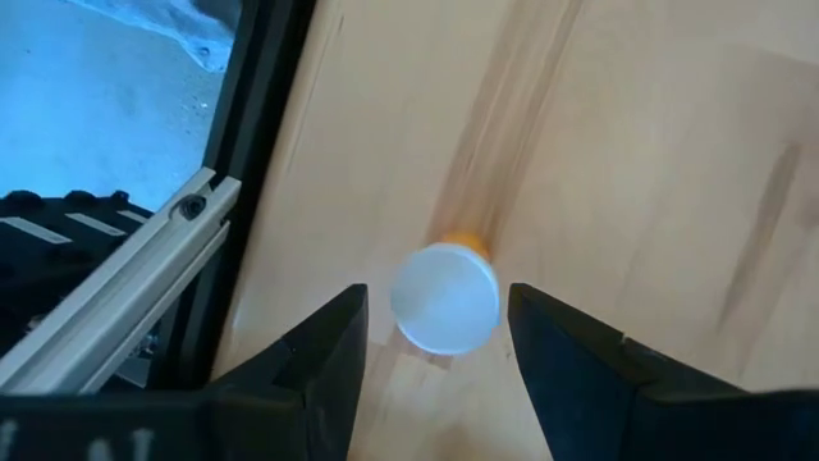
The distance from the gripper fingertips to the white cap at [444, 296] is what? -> 0.4in.
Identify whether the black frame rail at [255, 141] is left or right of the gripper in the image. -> Left.
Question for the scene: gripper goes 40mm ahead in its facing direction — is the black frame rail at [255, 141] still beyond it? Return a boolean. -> True
